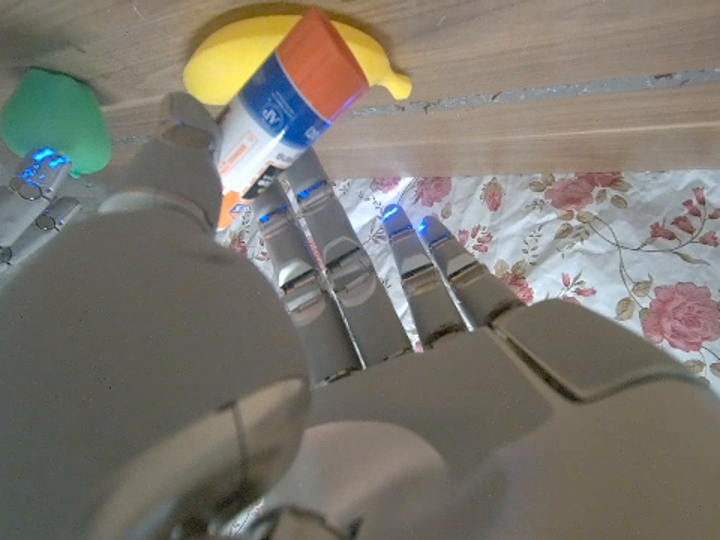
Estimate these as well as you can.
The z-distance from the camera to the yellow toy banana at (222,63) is 21.7 cm.
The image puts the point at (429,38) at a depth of 20.8 cm.
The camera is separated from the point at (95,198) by 89.8 cm.
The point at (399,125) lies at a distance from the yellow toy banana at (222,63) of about 18.4 cm.
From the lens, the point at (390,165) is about 51.7 cm away.
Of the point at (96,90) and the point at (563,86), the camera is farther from the point at (96,90).
